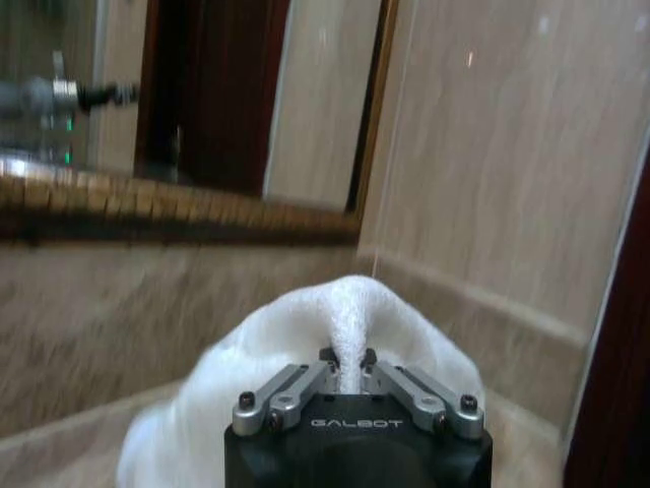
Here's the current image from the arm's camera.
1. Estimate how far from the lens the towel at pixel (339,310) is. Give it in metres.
0.201
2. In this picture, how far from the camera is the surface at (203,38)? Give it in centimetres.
123.8
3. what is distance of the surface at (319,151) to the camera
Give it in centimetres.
79.5
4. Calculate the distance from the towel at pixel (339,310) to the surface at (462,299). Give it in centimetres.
44.7
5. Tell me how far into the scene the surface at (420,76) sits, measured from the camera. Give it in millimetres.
657
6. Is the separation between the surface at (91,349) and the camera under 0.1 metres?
No
